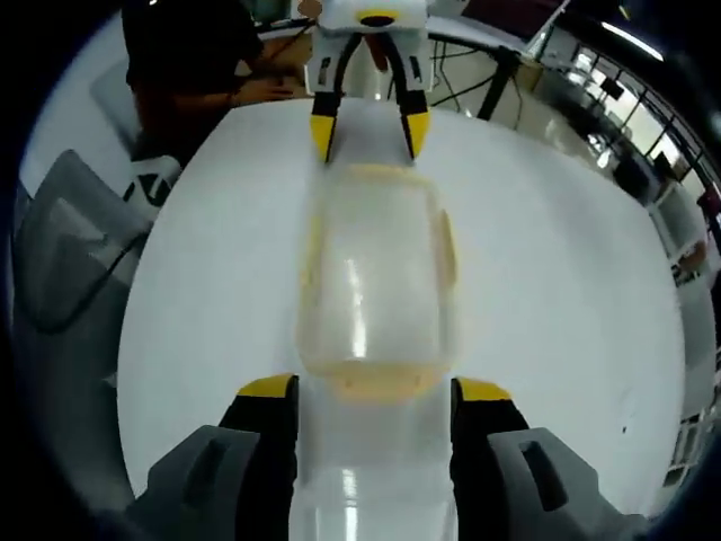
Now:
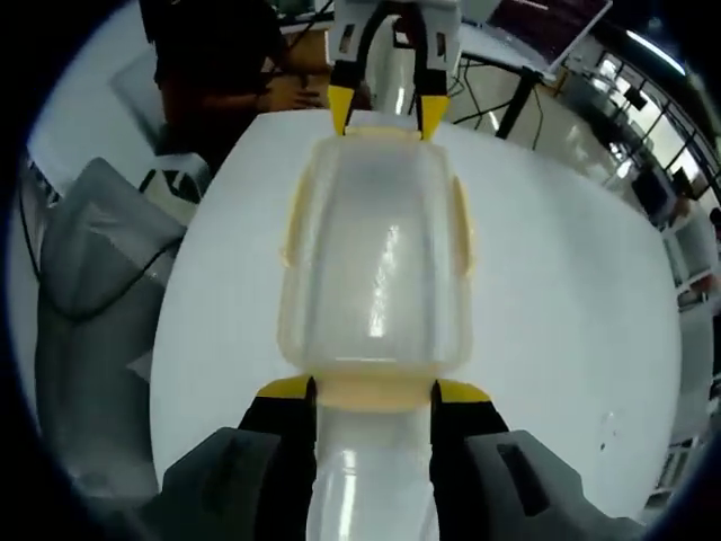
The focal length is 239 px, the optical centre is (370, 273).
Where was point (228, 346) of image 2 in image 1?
[193, 349]
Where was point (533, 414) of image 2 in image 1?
[548, 405]
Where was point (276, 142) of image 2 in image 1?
[249, 132]
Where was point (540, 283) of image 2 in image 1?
[540, 261]
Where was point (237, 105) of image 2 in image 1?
[211, 105]
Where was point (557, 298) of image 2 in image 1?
[559, 276]
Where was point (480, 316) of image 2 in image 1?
[481, 298]
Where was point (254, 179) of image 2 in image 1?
[224, 169]
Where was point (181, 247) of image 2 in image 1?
[147, 243]
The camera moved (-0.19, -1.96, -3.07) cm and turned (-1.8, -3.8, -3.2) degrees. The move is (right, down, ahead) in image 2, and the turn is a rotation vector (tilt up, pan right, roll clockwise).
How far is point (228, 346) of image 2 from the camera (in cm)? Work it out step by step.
In image 1: (193, 349)
Lens distortion: too large to triangulate
Depth ≈ 18.5 cm
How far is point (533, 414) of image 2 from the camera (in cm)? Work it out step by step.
In image 1: (548, 405)
Lens distortion: too large to triangulate
Depth ≈ 16.9 cm
